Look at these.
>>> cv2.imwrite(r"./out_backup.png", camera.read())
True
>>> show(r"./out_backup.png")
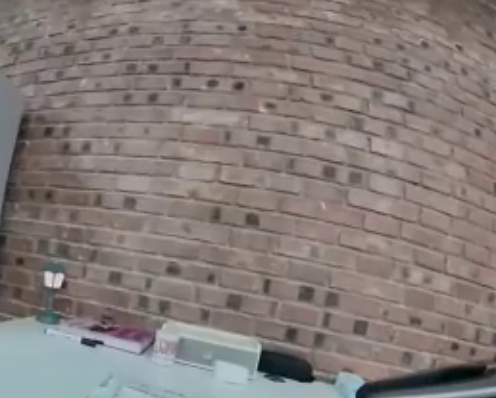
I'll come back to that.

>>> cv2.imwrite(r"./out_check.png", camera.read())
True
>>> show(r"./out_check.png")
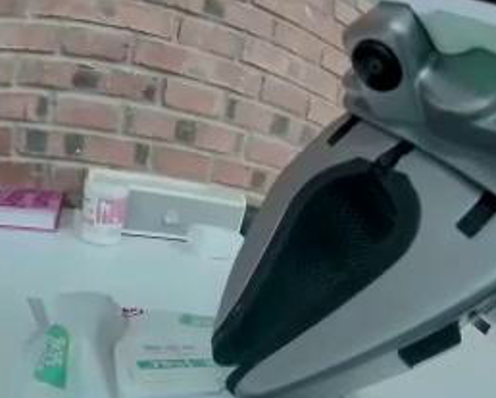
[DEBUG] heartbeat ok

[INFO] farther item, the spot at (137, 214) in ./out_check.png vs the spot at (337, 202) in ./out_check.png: the spot at (137, 214) in ./out_check.png
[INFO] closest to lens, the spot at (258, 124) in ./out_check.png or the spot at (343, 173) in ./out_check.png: the spot at (343, 173) in ./out_check.png
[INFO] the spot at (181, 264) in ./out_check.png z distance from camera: 0.341 metres
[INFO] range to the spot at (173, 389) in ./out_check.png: 0.096 metres
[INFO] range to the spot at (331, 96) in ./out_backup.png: 1.002 metres
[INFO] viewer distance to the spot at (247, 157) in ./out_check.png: 0.629 metres
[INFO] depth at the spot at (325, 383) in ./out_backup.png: 0.723 metres
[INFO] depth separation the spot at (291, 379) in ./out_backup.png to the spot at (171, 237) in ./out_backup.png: 0.139 metres
